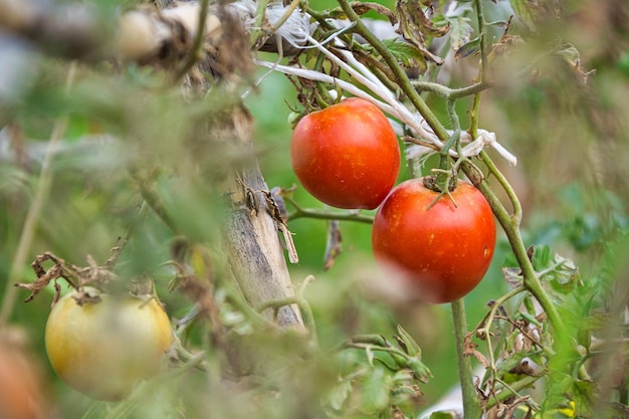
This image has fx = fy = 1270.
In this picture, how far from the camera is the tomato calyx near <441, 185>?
around 74.8 centimetres

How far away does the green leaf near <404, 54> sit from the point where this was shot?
around 77.4 centimetres

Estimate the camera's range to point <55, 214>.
around 49.2 centimetres

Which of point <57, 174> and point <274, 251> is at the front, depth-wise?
point <57, 174>

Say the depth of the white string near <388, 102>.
around 78.0 centimetres

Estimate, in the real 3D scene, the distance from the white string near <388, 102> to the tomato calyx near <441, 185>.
around 6.7 centimetres

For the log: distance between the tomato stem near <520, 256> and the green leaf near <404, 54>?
around 14.1 centimetres

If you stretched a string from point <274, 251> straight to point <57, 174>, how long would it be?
around 26.8 centimetres

